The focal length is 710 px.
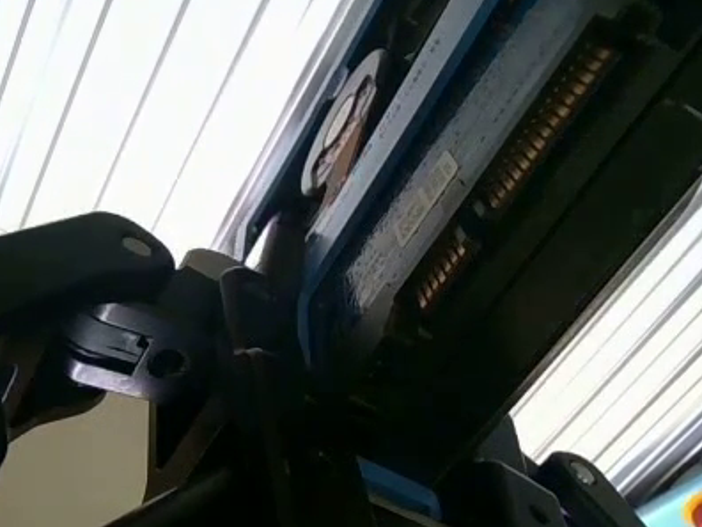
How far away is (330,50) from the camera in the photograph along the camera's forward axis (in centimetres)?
42.4

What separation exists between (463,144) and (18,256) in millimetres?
65

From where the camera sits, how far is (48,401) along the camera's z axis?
0.320 ft

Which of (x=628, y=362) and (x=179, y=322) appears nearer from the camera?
(x=179, y=322)

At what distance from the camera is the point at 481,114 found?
0.342 feet

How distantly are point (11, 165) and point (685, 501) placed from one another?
52.8 cm

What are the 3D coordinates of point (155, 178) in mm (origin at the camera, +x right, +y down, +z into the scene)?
(-129, -55, 460)

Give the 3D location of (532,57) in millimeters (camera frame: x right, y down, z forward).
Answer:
(24, -28, 98)

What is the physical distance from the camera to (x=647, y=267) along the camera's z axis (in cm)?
47.9

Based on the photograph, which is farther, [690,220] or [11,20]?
[690,220]

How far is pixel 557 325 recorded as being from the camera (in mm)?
98

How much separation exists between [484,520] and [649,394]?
473 millimetres

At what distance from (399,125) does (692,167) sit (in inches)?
1.94

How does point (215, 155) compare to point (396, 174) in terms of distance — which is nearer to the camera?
point (396, 174)

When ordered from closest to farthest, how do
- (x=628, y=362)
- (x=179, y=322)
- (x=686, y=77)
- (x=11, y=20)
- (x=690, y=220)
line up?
(x=686, y=77), (x=179, y=322), (x=11, y=20), (x=690, y=220), (x=628, y=362)

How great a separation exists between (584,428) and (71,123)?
425mm

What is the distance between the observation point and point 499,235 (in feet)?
0.32

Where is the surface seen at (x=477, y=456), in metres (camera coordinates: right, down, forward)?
(0.020, 0.031, 0.111)

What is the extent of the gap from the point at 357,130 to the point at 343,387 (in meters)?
0.07

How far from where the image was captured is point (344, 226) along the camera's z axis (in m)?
0.13

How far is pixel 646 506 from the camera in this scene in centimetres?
52.7

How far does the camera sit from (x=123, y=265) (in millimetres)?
104

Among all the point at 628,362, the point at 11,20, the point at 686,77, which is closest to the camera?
the point at 686,77
